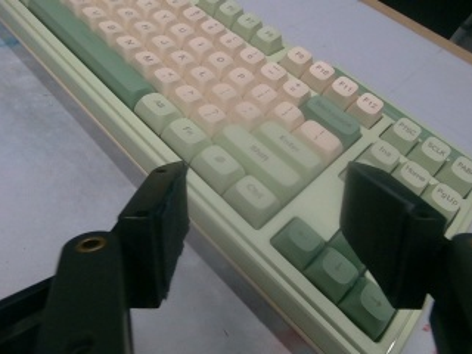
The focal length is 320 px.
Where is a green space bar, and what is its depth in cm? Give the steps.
Position in the image: (111, 70)
Endpoints: (79, 58), (99, 39)
Apparent size = √((99 - 79)² + (58 - 39)²) = 28 px
Actual size ≈ 1.7 cm
Distance from the camera = focal length × actual size / apparent size = 320 × 1.7 / 28 = 19.4 cm
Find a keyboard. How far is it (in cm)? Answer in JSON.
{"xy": [204, 92], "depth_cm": 18.7}
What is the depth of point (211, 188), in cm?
15.4
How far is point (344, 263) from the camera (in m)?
0.134
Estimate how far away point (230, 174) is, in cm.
15.1
